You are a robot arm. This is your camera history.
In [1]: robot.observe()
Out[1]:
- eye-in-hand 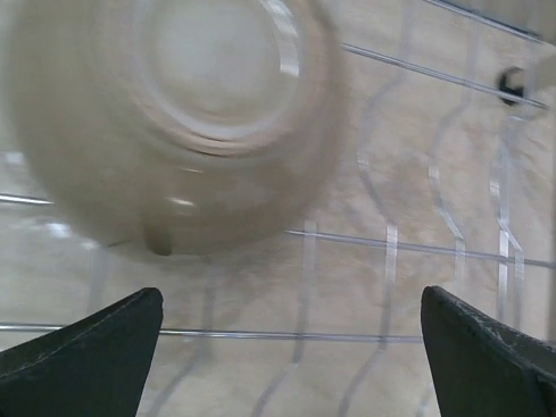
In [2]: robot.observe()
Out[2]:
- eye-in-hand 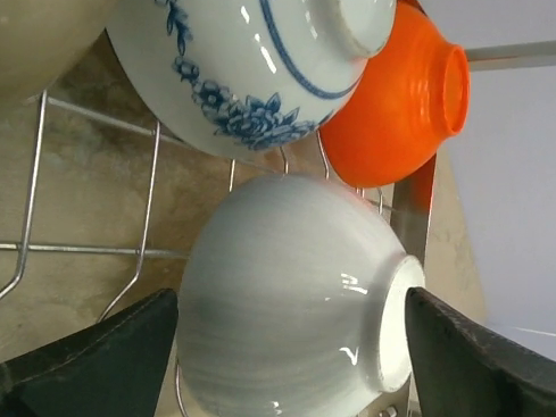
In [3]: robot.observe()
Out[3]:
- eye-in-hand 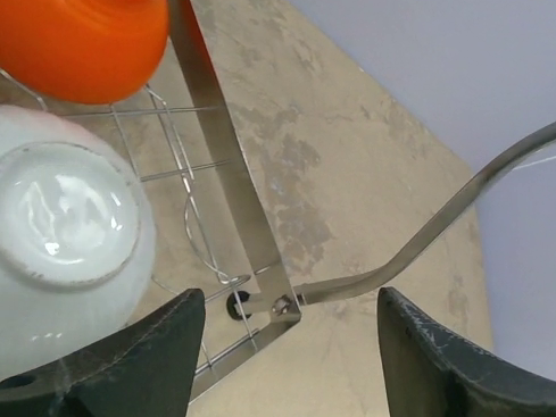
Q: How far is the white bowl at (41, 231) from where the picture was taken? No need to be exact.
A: approx. 15 centimetres
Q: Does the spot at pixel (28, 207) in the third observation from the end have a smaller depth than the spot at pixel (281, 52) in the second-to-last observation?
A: nope
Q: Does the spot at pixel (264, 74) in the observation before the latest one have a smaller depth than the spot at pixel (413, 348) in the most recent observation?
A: nope
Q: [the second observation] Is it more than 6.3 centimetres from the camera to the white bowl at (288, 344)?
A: yep
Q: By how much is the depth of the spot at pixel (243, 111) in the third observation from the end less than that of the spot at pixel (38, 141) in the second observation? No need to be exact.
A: 6 centimetres
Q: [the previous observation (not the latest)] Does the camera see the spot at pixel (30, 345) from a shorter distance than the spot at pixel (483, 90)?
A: yep
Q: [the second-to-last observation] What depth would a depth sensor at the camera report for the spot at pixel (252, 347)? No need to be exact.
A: approx. 15 centimetres
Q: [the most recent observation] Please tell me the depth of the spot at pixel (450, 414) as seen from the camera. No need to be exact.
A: approx. 7 centimetres
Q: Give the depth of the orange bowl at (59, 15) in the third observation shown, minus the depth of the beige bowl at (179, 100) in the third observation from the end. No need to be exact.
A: 10 centimetres
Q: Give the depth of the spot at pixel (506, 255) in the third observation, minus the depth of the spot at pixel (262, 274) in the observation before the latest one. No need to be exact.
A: 68 centimetres
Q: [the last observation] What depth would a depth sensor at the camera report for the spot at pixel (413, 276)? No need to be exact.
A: approx. 59 centimetres
